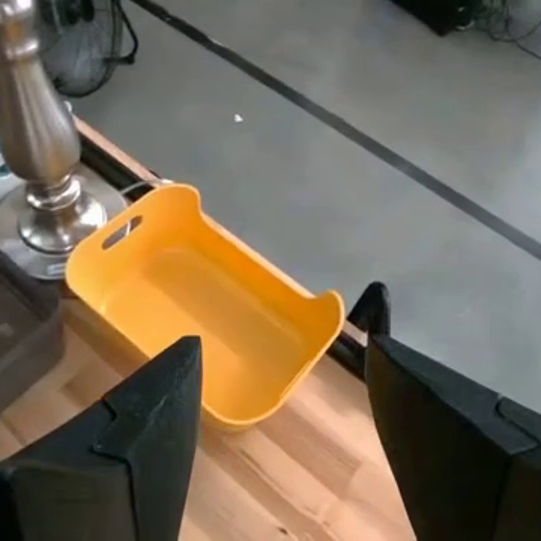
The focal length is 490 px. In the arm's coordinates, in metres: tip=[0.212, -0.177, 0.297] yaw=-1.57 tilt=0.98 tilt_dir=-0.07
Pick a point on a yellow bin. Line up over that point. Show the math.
Yellow bin: pixel (170, 278)
Spot straight below the gripper: (222, 534)
Gap right in the picture ~ -0.057 m
Gap up in the picture ~ 0.217 m
Picture right, in the arm's axes = (cos(yaw), sin(yaw)) = (cos(-1.57), sin(-1.57)) = (0.001, -1.000)
Picture up, in the arm's axes = (-sin(yaw), cos(yaw)) = (1.000, 0.001)
Move = gap right * picture right + gap up * picture up = -0.057 * (0.001, -1.000) + 0.217 * (1.000, 0.001) = (0.217, 0.057) m
Goal = tip + move = (0.212, -0.177) + (0.217, 0.057) = (0.429, -0.120) m
Length of the move = sqrt(0.217**2 + 0.057**2) = 0.224 m
Lined up to begin with (within 0.02 m)? 0.224 >= 0.02, so no
